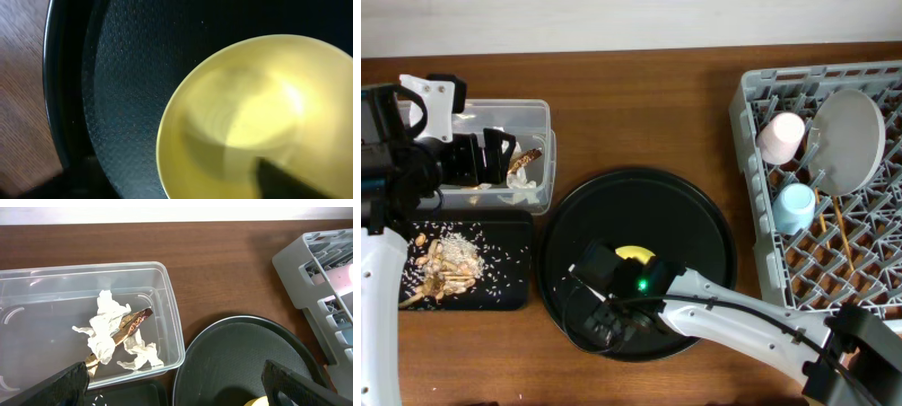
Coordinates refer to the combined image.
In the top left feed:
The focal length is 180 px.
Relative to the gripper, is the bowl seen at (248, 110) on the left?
Nope
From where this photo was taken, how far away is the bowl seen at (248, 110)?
Around 0.132 m.
